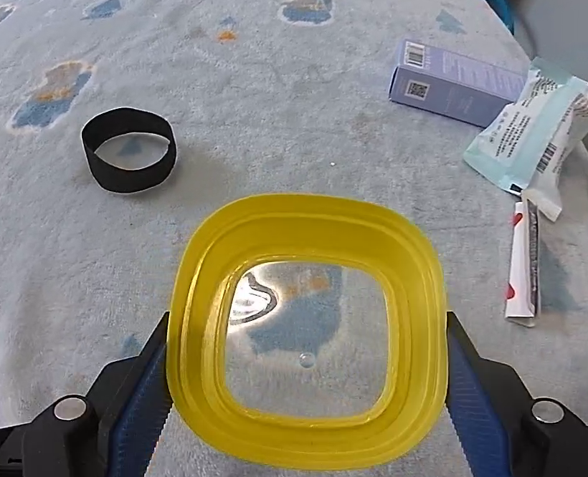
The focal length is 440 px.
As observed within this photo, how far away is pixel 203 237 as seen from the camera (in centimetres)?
11.9

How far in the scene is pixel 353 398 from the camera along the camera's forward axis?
0.18 metres

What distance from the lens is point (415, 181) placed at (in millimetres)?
259

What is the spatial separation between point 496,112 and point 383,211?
21.7cm

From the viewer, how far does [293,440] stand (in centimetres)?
10.4

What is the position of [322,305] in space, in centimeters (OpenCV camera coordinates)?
(1.3, 3.2, 20.6)

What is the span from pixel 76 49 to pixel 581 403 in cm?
43.7

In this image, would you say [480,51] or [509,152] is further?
[480,51]

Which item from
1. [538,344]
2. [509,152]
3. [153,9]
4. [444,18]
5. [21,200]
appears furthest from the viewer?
[444,18]

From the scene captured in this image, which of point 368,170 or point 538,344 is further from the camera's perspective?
point 368,170

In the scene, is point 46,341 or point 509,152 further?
point 509,152

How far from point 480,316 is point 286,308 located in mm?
98

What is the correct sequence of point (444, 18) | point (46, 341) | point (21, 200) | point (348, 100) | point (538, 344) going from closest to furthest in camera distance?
point (46, 341) → point (538, 344) → point (21, 200) → point (348, 100) → point (444, 18)

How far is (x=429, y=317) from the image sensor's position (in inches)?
4.48

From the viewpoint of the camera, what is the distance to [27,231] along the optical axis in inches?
8.35

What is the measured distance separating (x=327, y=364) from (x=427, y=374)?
0.09 m

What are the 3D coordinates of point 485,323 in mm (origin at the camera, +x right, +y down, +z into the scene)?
(96, 44, 205)

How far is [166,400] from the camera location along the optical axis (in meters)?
0.10

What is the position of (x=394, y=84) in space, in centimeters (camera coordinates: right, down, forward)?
(7.1, -10.8, 29.2)

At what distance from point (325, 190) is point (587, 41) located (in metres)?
0.76

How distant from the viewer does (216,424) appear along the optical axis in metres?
0.10

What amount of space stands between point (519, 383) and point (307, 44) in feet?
1.06

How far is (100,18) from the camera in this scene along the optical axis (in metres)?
0.35
